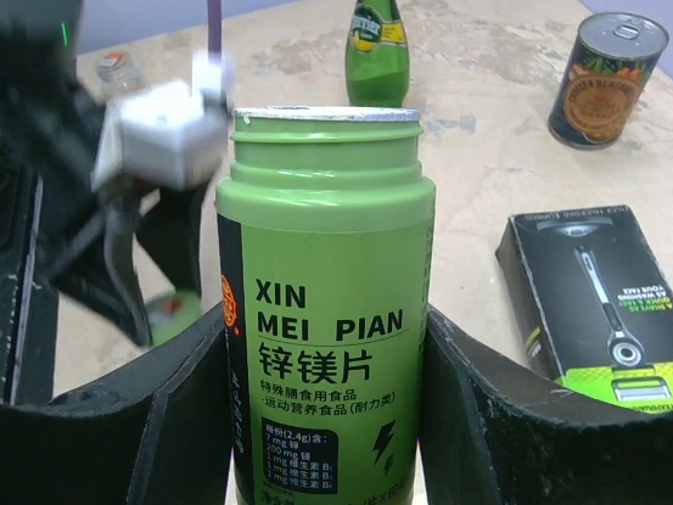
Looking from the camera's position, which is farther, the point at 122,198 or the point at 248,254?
the point at 122,198

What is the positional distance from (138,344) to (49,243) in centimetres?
8.7

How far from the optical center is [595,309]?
0.340 metres

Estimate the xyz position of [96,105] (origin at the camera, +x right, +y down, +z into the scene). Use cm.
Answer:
(-14.6, -9.0, 28.7)

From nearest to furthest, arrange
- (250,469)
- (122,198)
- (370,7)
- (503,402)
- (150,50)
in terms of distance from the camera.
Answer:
1. (503,402)
2. (250,469)
3. (122,198)
4. (370,7)
5. (150,50)

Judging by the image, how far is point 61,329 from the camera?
0.432 m

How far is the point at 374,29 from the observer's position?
44.8 cm

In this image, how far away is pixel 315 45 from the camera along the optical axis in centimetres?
65.1

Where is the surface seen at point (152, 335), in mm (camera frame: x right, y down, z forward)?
(-128, 58, 331)

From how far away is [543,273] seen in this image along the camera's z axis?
0.360 meters

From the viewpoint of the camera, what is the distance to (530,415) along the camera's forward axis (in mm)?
59

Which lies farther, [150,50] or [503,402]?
[150,50]

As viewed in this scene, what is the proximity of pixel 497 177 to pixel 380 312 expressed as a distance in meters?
0.431

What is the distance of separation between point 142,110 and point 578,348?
30.6cm

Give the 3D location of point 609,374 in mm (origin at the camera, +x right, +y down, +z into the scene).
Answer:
(179, 80, 313)

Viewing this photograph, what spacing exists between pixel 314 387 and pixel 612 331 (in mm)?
304

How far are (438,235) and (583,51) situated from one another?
8.32 inches

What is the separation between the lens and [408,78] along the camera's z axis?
1.654 ft

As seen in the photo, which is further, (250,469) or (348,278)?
(250,469)

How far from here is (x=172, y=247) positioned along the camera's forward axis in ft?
1.138

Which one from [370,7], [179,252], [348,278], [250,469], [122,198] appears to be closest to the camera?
[348,278]

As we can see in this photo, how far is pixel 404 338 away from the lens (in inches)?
4.01

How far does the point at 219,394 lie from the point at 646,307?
33.5 centimetres
